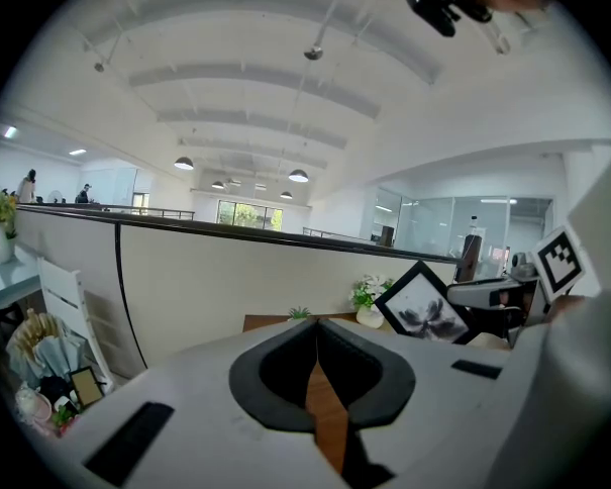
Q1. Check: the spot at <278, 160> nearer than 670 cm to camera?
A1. Yes.

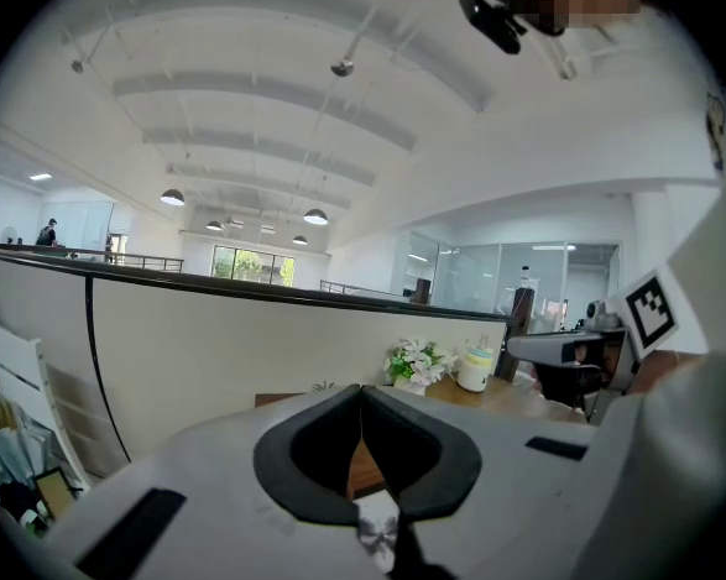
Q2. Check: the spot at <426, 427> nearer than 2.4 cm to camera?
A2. No.

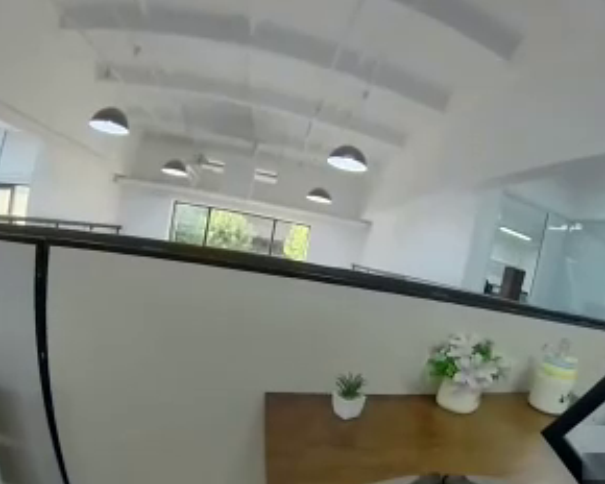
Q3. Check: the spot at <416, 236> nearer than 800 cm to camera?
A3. Yes.

